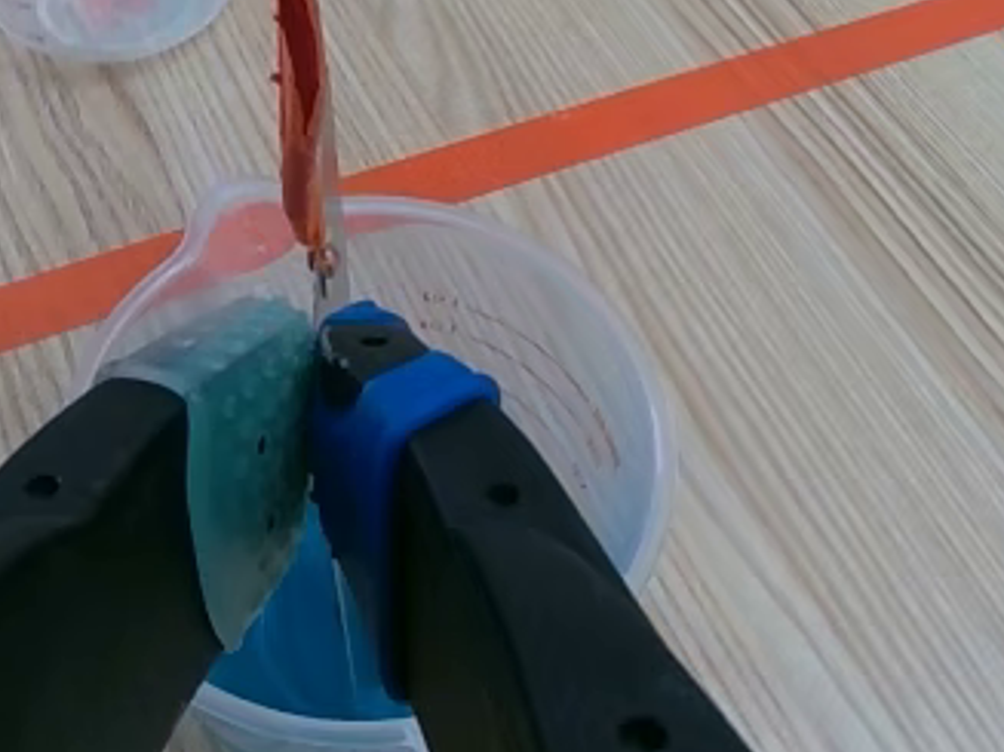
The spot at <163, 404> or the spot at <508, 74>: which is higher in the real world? the spot at <163, 404>
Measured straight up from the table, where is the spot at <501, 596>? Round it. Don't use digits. seventeen centimetres
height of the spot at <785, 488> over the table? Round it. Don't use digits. zero centimetres
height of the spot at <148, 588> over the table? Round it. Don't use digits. sixteen centimetres
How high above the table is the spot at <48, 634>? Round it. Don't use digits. seventeen centimetres
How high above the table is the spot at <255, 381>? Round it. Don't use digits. fifteen centimetres
